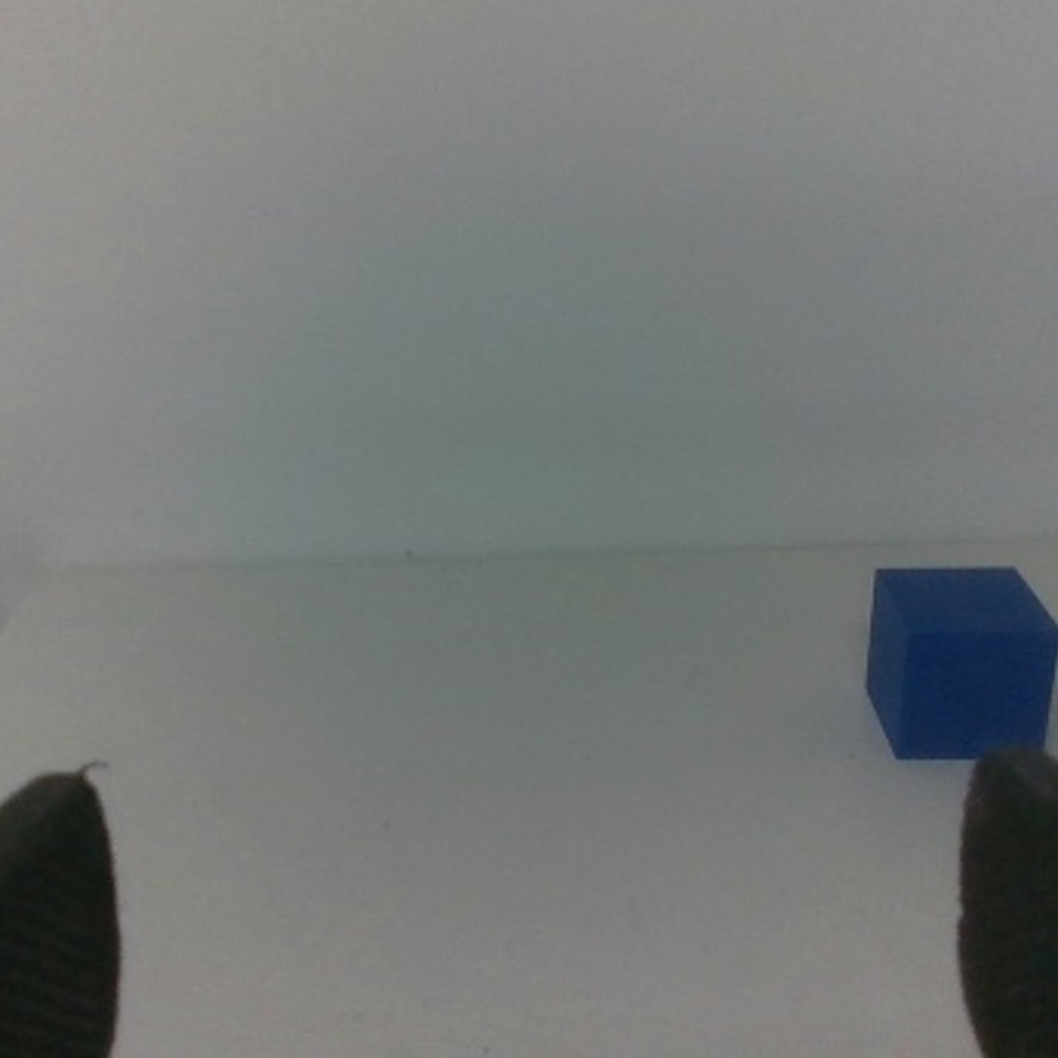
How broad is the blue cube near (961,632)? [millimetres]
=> roughly 60 mm
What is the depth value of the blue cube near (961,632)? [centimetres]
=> roughly 45.9 cm
